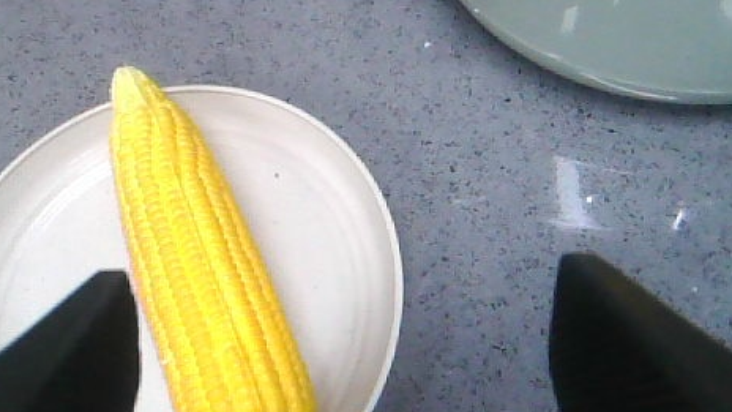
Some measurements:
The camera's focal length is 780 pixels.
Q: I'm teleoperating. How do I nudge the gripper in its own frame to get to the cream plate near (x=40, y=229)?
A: Left: 13.6 centimeters, down: 10.7 centimeters, forward: 21.1 centimeters
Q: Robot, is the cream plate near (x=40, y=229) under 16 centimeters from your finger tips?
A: No
